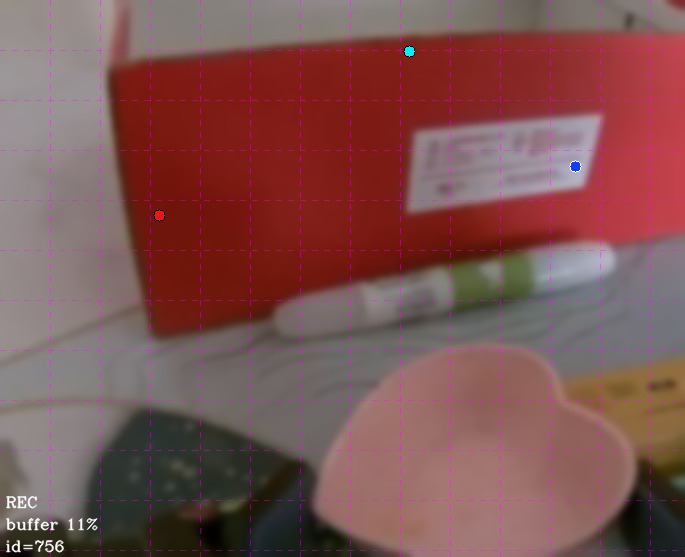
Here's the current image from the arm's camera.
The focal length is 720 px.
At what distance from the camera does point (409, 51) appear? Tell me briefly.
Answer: Roughly 0.216 meters.
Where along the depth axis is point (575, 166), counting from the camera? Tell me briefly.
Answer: 0.268 meters or so.
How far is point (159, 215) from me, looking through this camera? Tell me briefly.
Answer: Point (159, 215) sits about 0.228 meters away.
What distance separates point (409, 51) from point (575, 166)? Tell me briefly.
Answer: It comes to 0.091 meters.
